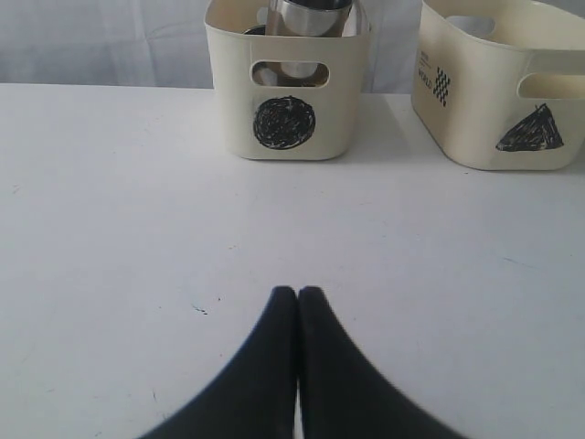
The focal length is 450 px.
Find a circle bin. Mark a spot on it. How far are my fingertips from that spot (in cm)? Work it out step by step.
Where the fingertips would meet: at (297, 319), depth: about 12.0 cm
Circle bin: at (272, 123), depth: about 47.9 cm
Forward = object depth - fingertip depth = 47.9 - 12.0 = 35.9 cm
Right of the fingertips: about -2.1 cm
Down from the fingertips: about -11.3 cm
Distance = sqrt(forward^2 + right^2 + down^2) = sqrt(35.9^2 + (-2.1)^2 + (-11.3)^2) = 37.7 cm
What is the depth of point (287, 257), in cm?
38.1
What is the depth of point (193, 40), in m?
0.731
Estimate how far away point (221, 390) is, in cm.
7.1
